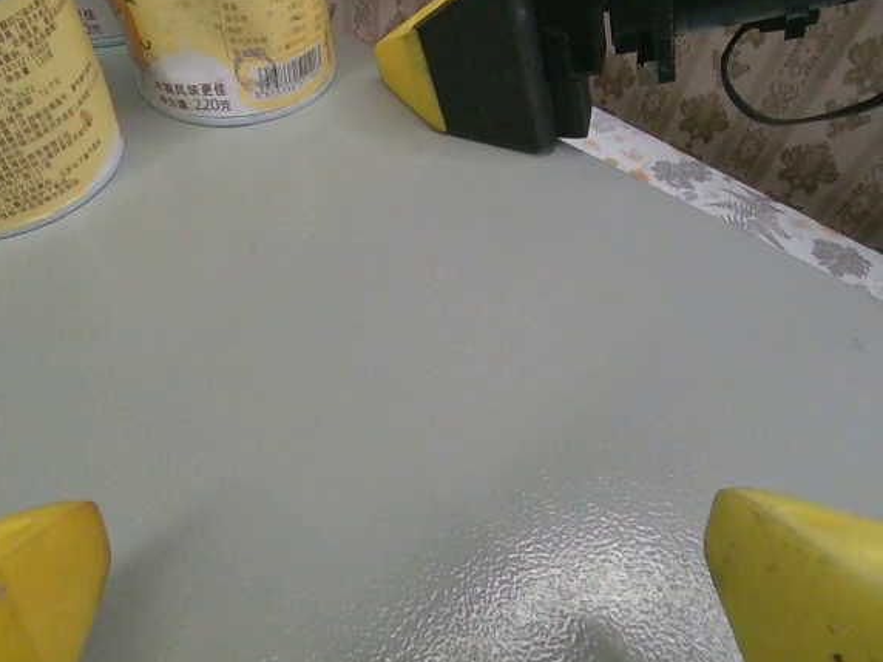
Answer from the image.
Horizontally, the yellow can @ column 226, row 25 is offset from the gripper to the left.
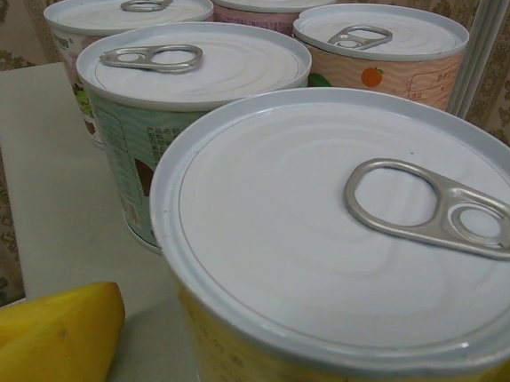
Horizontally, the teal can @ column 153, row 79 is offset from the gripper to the left.
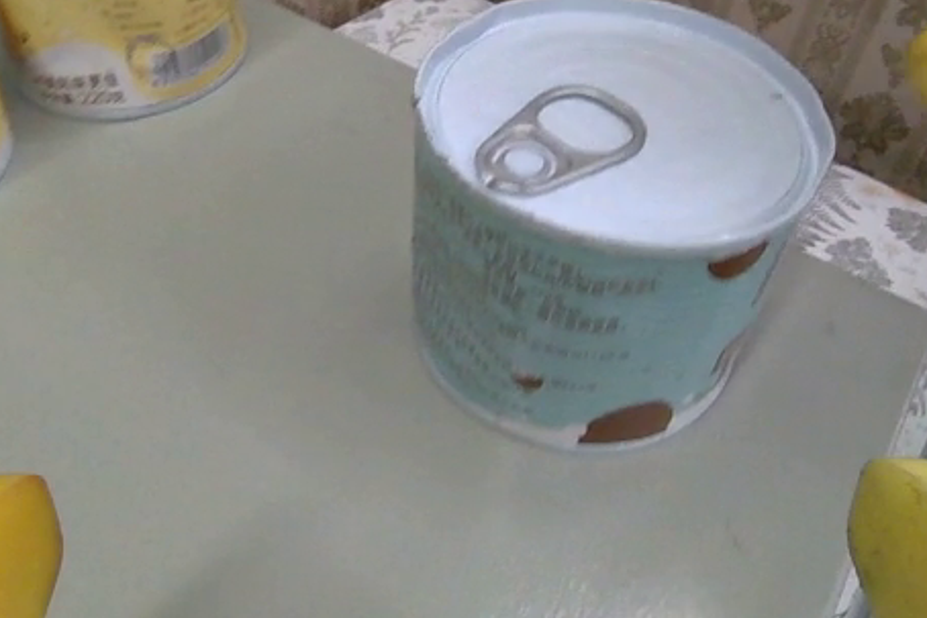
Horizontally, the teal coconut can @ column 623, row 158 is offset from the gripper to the right.
